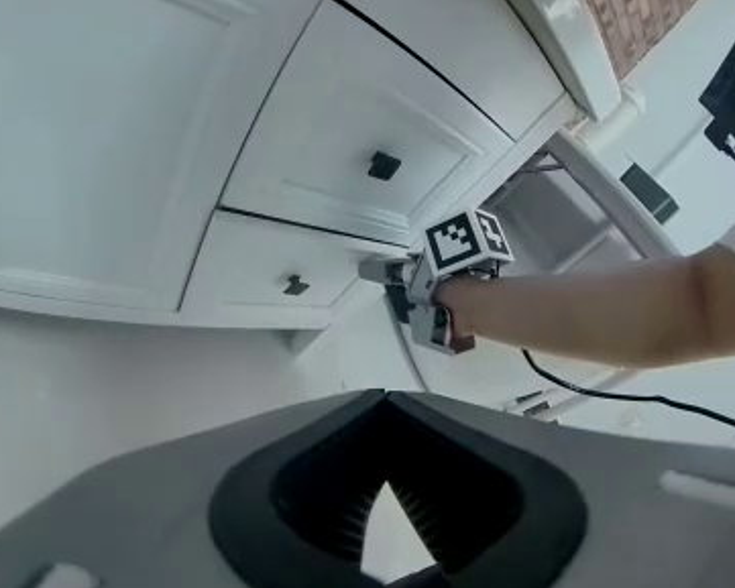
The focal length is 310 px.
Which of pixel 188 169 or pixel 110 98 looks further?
pixel 188 169

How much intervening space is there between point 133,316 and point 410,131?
444mm

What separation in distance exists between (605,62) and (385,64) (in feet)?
0.855

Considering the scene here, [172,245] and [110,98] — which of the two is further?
[172,245]

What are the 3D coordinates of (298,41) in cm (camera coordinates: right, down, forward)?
(-5.6, -19.0, 18.4)

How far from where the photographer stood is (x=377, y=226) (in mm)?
420

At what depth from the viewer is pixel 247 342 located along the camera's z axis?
727 mm

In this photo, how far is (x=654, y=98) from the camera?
2.823ft

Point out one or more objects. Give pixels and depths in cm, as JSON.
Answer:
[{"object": "cabinet", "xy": [259, 267], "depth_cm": 40.5}]

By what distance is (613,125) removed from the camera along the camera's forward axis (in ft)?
1.789

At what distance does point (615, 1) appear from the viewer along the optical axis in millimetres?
591

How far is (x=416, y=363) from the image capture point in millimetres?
1080

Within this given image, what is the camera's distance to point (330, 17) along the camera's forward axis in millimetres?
173

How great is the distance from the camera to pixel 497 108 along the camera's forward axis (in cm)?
29.7

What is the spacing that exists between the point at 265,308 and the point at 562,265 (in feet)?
3.763

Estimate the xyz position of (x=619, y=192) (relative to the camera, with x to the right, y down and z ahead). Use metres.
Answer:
(0.505, -0.186, 0.479)

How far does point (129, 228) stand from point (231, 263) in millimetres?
131

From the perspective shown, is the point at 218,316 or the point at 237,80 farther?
the point at 218,316
